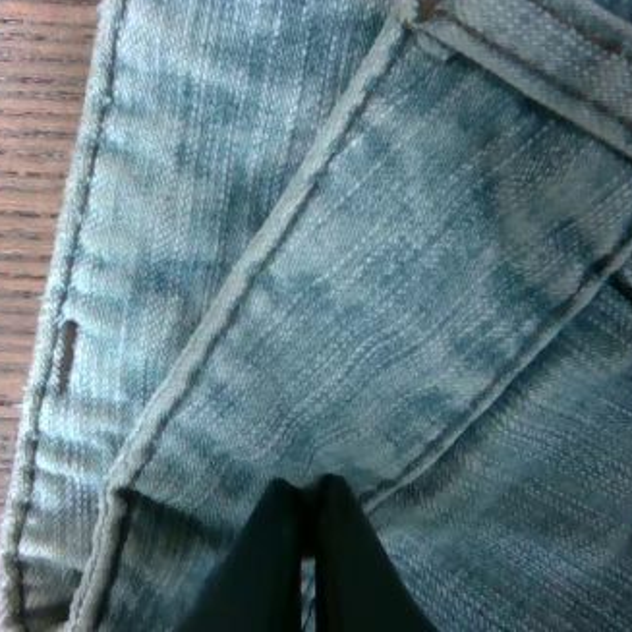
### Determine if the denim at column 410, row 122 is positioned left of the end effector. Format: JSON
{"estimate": false}

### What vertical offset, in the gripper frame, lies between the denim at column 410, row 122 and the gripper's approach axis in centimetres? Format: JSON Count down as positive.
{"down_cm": -5.7}

